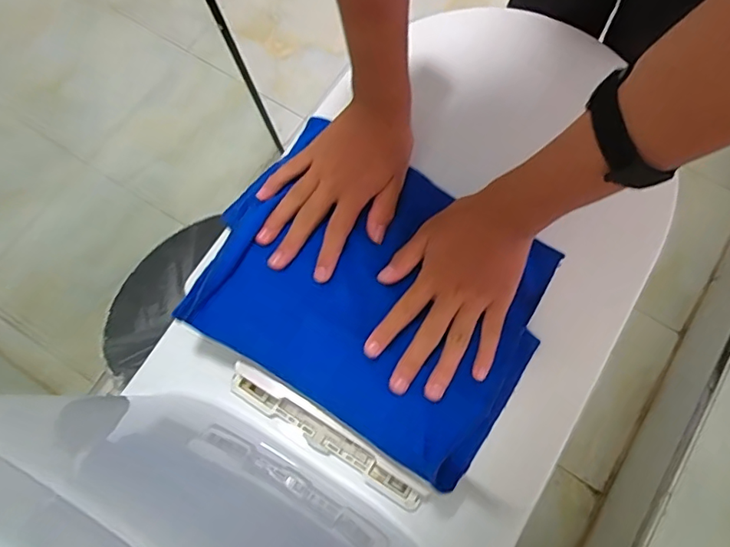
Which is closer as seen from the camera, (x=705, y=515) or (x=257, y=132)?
(x=705, y=515)

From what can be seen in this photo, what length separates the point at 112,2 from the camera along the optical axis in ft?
4.196

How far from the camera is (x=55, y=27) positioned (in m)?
1.251

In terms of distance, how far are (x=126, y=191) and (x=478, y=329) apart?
32.03 inches

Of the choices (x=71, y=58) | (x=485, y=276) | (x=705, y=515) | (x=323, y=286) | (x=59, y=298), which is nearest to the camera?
(x=485, y=276)

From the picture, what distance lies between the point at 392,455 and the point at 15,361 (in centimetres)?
75.9

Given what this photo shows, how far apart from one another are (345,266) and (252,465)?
0.195 meters

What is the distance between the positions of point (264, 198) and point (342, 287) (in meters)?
0.111

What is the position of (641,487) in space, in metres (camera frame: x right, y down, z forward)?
(0.383, 0.297, 0.692)

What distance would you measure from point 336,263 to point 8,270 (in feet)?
2.510

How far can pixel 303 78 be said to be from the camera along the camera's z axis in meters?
1.082

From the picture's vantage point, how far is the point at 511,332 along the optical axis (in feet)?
1.408

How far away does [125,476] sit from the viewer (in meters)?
0.428

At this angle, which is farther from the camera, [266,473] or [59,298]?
[59,298]

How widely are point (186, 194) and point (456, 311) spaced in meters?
0.713

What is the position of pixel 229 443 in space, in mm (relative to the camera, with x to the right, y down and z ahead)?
(-120, 153, 479)

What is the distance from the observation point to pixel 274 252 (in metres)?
0.461

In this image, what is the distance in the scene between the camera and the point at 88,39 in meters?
1.254

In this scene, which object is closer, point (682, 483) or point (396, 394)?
point (396, 394)

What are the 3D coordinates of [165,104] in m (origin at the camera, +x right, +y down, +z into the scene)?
(-0.392, -0.335, 1.065)

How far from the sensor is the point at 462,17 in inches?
21.30

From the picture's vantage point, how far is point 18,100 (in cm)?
116.4

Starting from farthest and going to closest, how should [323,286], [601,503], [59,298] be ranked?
[59,298] > [601,503] > [323,286]
